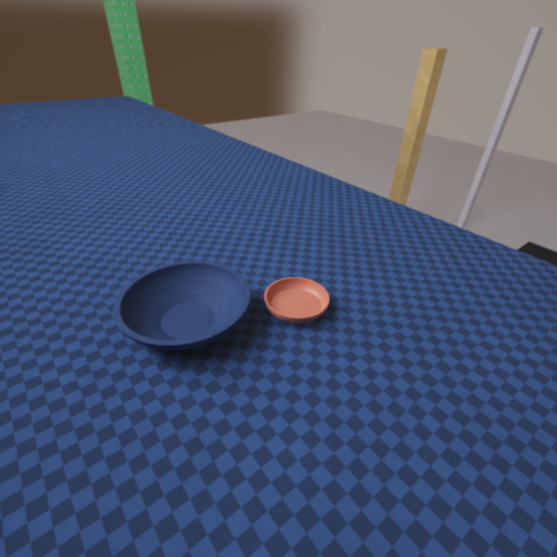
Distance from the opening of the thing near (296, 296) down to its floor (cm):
1
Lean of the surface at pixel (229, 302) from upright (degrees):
53
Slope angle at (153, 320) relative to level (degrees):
30
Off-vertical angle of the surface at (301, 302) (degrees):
90
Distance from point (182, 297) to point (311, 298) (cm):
11
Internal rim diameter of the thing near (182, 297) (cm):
9
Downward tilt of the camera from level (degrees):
36
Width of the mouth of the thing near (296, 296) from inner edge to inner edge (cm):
5
